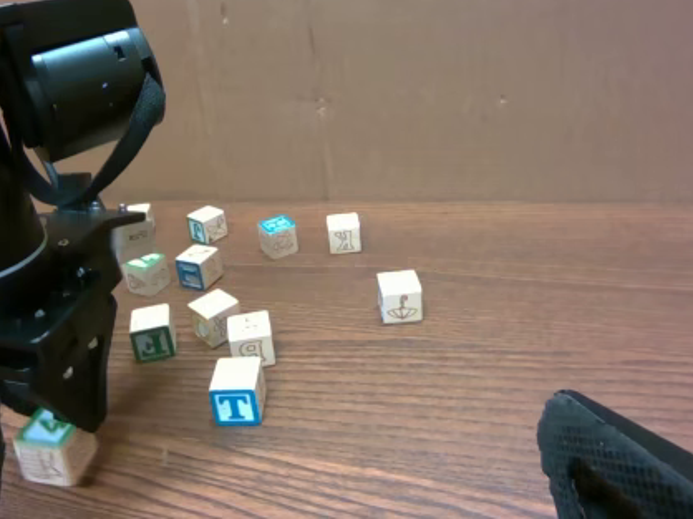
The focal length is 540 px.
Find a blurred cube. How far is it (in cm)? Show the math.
Position in the image: (55, 453)
Edges: (16, 434), (86, 470)
Size in the image = √((86 − 16)² + (470 − 434)²) = 79 px
Physical size ≈ 4.4 cm
Depth = focal length × physical size / size in the image = 540 × 4.4 / 79 = 30.1 cm
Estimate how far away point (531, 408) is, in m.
0.325
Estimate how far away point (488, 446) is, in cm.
30.5
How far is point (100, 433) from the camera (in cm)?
34.9
